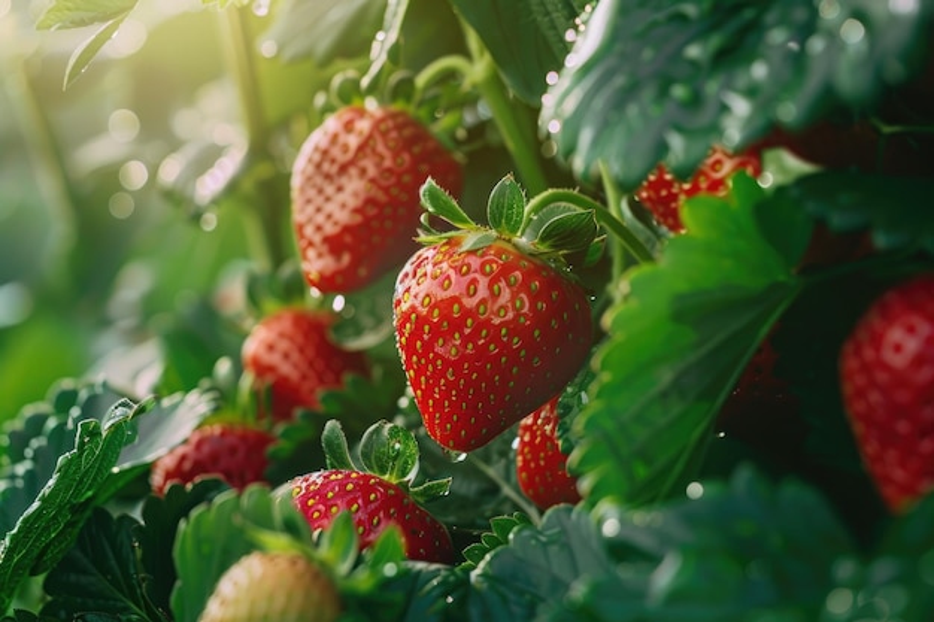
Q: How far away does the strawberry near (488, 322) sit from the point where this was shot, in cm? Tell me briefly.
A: The z-distance from the camera to the strawberry near (488, 322) is 30.6 cm.
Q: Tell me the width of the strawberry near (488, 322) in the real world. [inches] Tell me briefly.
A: The real width of the strawberry near (488, 322) is roughly 1.3 in.
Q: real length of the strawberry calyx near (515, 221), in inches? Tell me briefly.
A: A ruler laid along the strawberry calyx near (515, 221) would read about 1.2 in.
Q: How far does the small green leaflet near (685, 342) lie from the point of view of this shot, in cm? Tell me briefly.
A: Along the camera's viewing axis, the small green leaflet near (685, 342) is 25.7 cm out.
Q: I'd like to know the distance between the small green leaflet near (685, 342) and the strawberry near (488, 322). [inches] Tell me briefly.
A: distance from the small green leaflet near (685, 342) to the strawberry near (488, 322) is roughly 2.2 in
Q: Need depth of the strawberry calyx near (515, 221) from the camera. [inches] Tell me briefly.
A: From where the picture was taken, the strawberry calyx near (515, 221) is about 12.4 in away.
